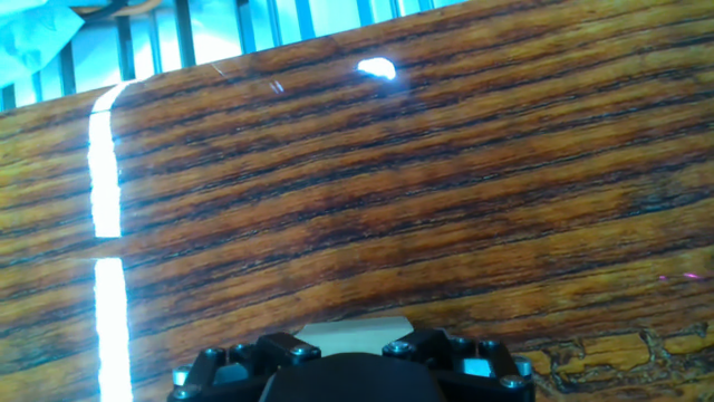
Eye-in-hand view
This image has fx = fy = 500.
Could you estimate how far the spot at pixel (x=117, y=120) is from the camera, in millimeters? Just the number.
328
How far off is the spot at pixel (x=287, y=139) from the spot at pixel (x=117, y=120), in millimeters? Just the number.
111
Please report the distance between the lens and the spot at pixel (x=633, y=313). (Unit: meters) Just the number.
0.306
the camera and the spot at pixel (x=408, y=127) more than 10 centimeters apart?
Yes
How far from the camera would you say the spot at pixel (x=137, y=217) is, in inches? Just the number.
12.6
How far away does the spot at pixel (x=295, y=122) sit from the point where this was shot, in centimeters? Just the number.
32.5
